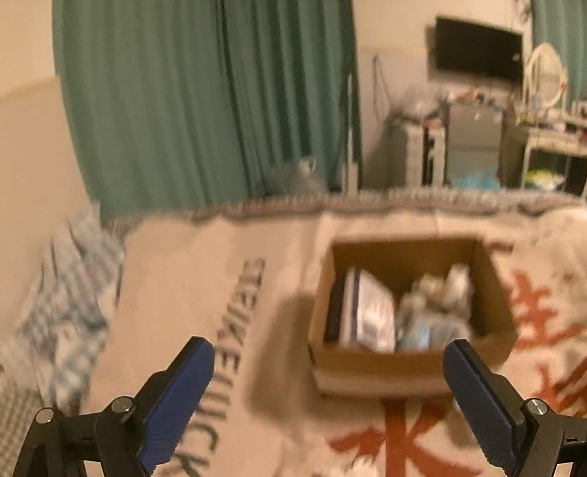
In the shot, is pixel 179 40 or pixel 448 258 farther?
pixel 179 40

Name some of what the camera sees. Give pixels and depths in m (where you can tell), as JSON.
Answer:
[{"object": "brown cardboard box", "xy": [329, 361], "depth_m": 0.279}, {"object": "checked cloth", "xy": [55, 312]}]

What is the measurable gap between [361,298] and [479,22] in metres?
2.290

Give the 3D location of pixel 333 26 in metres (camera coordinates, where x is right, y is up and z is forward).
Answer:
(0.241, 1.515, 1.791)

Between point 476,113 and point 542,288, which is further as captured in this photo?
point 476,113

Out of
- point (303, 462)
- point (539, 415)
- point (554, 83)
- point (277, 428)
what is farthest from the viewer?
point (554, 83)

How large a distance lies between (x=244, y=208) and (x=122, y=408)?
0.676 metres

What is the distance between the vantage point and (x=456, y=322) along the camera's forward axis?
1.048 feet

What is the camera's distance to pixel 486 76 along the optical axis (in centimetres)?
166.7

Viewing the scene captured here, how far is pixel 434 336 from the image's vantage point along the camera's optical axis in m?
0.317

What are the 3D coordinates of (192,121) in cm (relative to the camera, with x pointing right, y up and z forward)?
(-55.7, 63.4, 151.7)

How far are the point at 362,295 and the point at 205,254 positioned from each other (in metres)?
0.320

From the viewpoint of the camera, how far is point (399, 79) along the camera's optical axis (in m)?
1.861

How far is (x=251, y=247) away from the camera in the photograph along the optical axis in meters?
0.602

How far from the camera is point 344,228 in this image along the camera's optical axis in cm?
61.3

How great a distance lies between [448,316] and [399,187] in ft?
5.735

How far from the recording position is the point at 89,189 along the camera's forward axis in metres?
0.844

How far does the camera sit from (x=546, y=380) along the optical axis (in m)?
0.256
